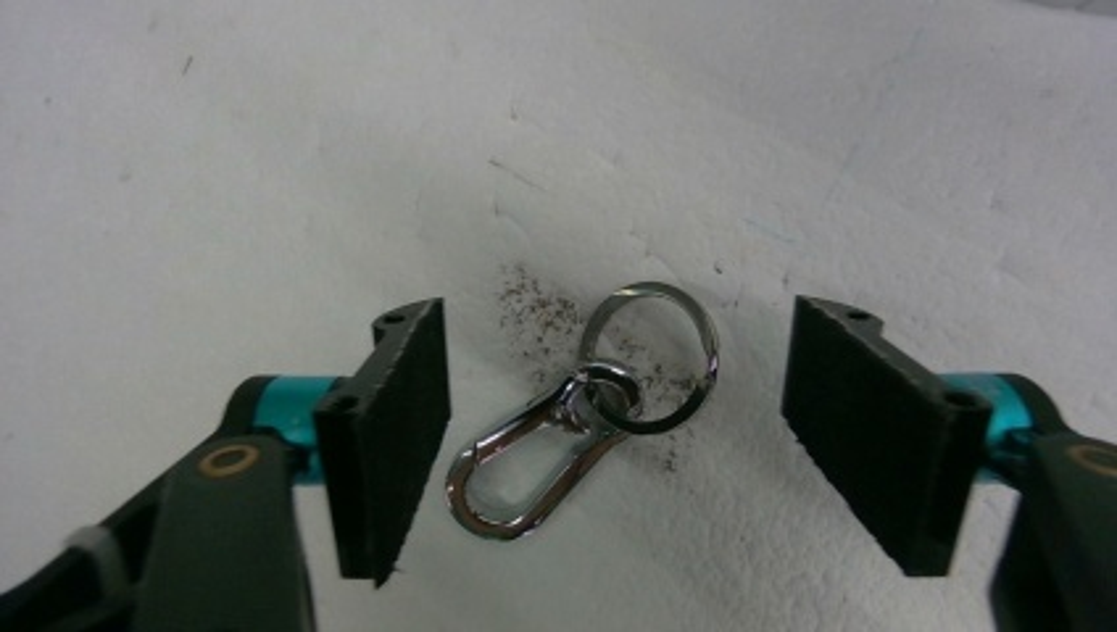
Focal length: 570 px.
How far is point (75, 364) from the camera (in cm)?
15.2
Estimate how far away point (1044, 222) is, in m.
0.106
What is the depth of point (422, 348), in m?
0.090
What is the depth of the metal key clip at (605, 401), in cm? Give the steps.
Actual size ≈ 6.8 cm
Opposite edges: (475, 531), (699, 308)
Size in the image = √((699 − 475)² + (531 − 308)²) = 316 px
Depth = focal length × actual size ÷ size in the image = 570 × 6.8 ÷ 316 = 12.3 cm
